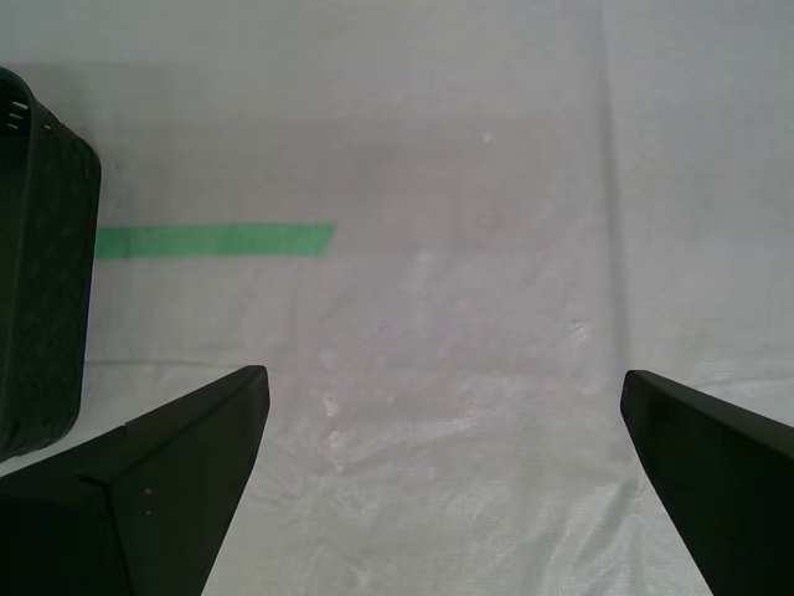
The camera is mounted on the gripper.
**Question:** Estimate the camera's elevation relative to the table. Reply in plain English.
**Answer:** The camera is at 26.9 centimeters.

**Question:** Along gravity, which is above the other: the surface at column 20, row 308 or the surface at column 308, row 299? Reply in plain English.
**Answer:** The surface at column 20, row 308 is higher.

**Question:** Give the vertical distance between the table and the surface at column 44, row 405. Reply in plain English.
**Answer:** Its height is 2.9 centimeters.

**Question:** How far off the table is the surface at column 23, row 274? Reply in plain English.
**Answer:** It's 5.4 centimeters up.

